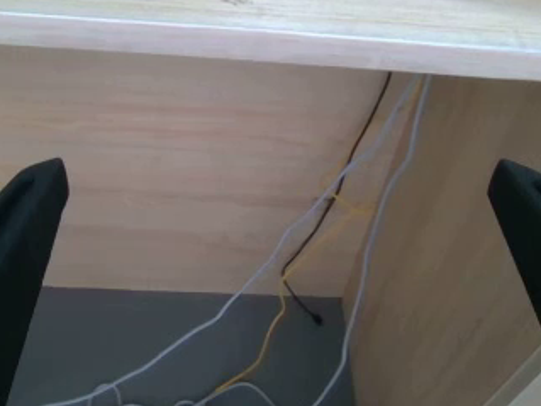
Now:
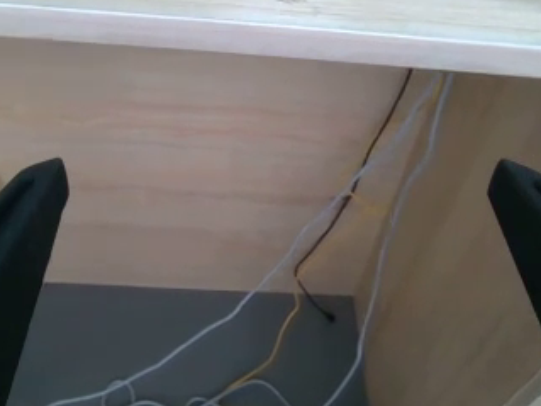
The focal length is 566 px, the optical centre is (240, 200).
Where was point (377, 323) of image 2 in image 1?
[363, 324]
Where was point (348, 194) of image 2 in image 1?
[331, 196]
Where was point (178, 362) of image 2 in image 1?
[165, 366]
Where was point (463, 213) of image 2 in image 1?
[443, 213]
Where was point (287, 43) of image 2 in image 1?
[230, 45]
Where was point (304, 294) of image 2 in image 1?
[291, 296]
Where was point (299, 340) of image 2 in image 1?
[286, 342]
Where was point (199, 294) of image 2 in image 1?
[186, 297]
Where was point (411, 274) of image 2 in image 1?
[395, 275]
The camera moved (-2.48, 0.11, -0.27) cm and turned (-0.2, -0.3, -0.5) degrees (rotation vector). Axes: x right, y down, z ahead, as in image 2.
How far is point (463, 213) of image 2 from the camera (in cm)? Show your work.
In image 1: (443, 213)
Lens distortion: small
Corrected for the turn = (443, 213) rotated by (0.2, 0.3, 0.5) degrees = (446, 213)
Parallax in x = 446 - 463 = -17 px
Pixels from centre = 446 - 240 = 206 px
Depth = (focal length * move right - pixels from centre * move ahead) / parallax = (566 * (-2.48) - 206 * (-0.27)) / (-17) = (-1403.68 - (-55.62)) / (-17) = -1348.06 / (-17) = 79.3 cm
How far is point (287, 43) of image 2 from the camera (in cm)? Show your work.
In image 1: (230, 45)
Lens distortion: small
Corrected for the turn = (230, 45) rotated by (0.2, 0.3, 0.5) degrees = (234, 43)
Parallax in x = 234 - 287 = -53 px
Pixels from centre = 234 - 240 = -6 px
Depth = (focal length * move right - pixels from centre * move ahead) / parallax = (566 * (-2.48) - (-6) * (-0.27)) / (-53) = (-1403.68 - 1.62) / (-53) = -1405.3 / (-53) = 26.5 cm
